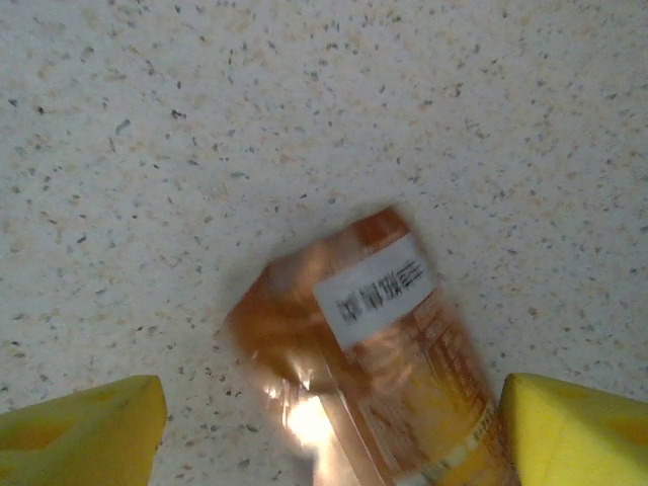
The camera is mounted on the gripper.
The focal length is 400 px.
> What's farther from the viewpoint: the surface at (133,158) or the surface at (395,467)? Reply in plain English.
My answer is the surface at (133,158).
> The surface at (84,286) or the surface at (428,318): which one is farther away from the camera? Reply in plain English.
Farther: the surface at (84,286)
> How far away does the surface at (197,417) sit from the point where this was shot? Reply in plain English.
Approximately 131 mm.
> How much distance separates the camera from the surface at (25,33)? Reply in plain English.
Depth: 132 mm.
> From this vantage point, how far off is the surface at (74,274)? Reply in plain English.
129 mm, roughly.
